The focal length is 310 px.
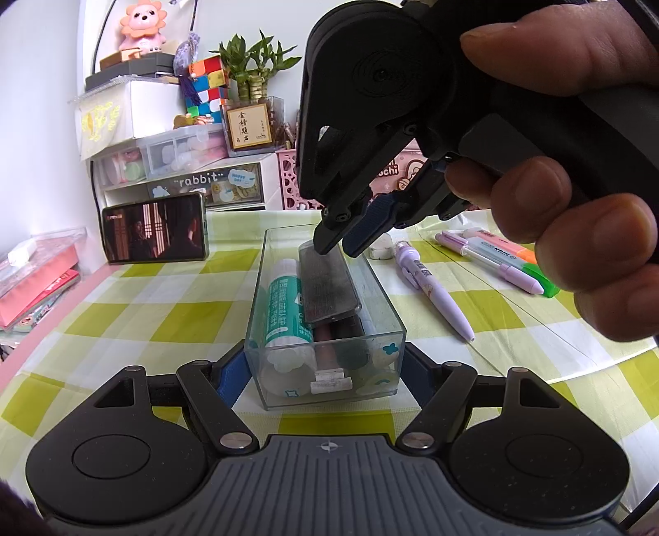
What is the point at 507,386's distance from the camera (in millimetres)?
75

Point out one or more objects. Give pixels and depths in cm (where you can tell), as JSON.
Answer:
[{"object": "white-and-teal glue stick", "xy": [284, 305]}, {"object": "purple pen", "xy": [433, 288], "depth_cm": 22.3}, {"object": "clear plastic box", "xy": [380, 325]}, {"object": "phone", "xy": [156, 232], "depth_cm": 31.7}, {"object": "grey translucent lead case", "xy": [327, 284]}]

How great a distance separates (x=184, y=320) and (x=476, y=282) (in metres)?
0.24

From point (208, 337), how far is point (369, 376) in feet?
0.41

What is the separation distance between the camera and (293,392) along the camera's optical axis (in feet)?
0.44

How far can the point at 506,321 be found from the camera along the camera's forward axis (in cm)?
19.6

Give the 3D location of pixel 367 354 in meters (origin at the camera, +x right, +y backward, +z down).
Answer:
(0.016, -0.121, 0.031)

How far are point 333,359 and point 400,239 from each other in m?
0.24

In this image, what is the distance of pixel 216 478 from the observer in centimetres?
4.8

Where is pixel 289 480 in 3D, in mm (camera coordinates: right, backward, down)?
(-7, -49, 38)

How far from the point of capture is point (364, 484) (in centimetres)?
4.8

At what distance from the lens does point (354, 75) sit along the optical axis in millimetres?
73

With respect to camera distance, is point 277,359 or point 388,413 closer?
point 277,359

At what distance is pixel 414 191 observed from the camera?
15.7 cm

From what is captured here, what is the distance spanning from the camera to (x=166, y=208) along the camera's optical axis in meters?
0.31

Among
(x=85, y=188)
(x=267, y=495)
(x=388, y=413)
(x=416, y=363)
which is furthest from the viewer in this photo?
(x=85, y=188)

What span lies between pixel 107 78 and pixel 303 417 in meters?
0.40

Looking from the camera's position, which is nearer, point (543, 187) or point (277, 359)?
point (543, 187)
